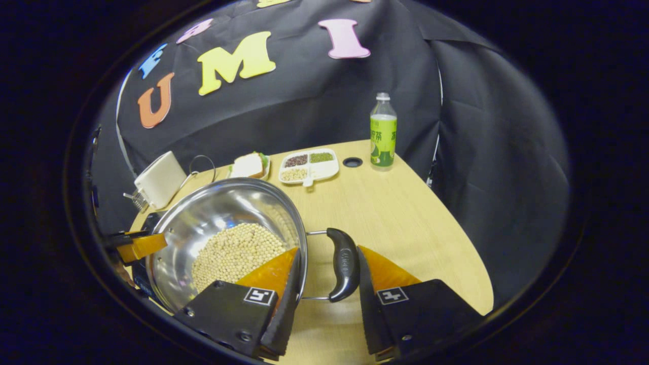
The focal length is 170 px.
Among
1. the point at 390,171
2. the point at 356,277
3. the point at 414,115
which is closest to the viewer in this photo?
the point at 356,277

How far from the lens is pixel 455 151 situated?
21.98 inches

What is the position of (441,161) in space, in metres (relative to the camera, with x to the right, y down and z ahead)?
(0.605, -0.146, 0.691)

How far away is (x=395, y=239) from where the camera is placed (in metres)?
0.23

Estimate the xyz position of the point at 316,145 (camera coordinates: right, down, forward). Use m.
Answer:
(-0.043, -0.205, 0.699)

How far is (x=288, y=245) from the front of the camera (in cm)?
19.0

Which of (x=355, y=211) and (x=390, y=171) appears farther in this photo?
(x=390, y=171)

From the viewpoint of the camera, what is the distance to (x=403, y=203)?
11.51 inches

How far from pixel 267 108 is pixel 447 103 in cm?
78.9

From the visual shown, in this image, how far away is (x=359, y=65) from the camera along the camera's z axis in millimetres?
472

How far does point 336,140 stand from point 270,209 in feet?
1.86

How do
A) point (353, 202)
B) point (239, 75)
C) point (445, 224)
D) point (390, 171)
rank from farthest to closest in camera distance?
point (239, 75), point (390, 171), point (353, 202), point (445, 224)

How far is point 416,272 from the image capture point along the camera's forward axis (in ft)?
0.58

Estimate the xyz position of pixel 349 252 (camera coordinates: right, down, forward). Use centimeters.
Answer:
(1.8, 5.8, 11.6)

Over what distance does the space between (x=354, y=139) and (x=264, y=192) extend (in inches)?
23.16

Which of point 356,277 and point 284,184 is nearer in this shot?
point 356,277

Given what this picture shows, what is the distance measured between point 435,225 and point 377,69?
0.67 m

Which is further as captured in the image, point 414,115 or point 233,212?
point 414,115

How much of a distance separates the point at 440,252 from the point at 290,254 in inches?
8.96

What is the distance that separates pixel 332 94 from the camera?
55.7cm

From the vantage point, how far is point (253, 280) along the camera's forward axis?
79mm

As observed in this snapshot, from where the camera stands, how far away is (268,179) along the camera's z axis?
440mm

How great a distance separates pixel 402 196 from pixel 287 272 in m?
0.28
